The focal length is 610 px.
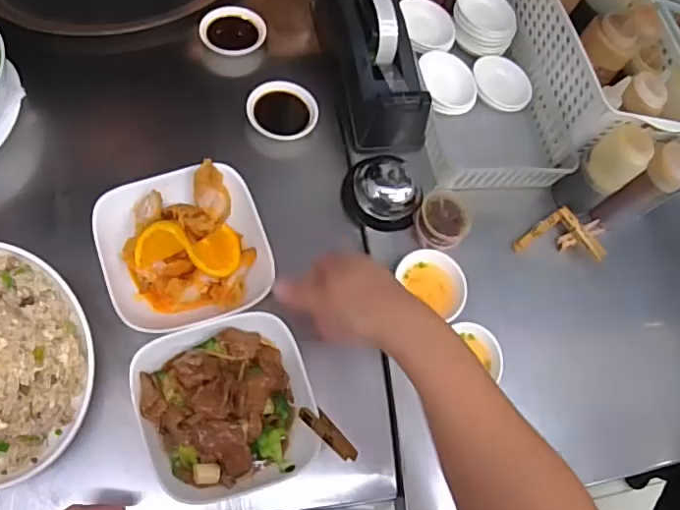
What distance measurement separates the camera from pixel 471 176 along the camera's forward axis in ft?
2.060

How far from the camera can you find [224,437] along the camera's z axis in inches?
18.51

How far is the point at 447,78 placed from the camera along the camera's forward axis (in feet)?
2.128

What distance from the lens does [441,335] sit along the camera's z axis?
41.9 cm

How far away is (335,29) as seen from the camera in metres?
0.630

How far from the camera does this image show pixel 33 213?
55.9 cm

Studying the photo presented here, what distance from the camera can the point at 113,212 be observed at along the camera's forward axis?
53.3 cm

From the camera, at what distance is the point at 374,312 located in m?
0.430

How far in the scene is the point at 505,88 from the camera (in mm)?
682
